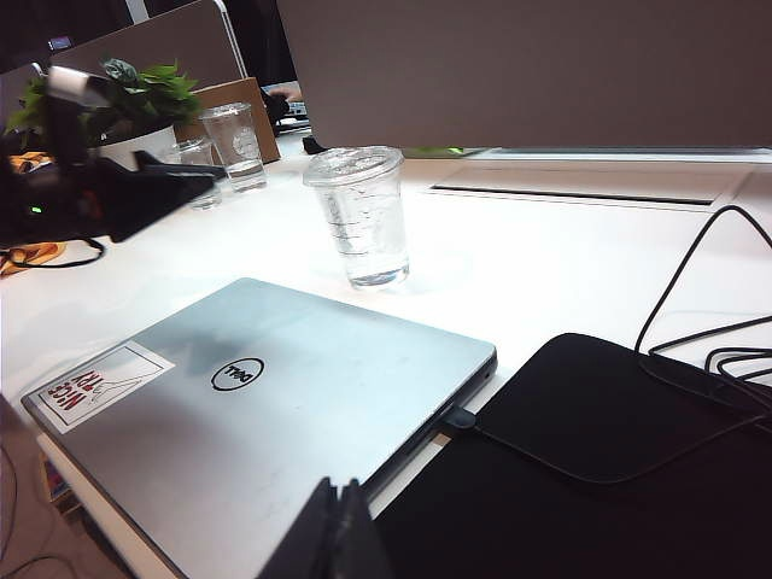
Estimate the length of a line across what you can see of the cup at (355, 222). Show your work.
Physical size ≈ 13.5 cm
Edges: (352, 148), (359, 287)
Size in the image = √((359 - 352)² + (287 - 148)²) = 139 px
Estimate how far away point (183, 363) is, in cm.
44.6
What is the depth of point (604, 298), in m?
0.442
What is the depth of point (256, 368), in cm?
41.7
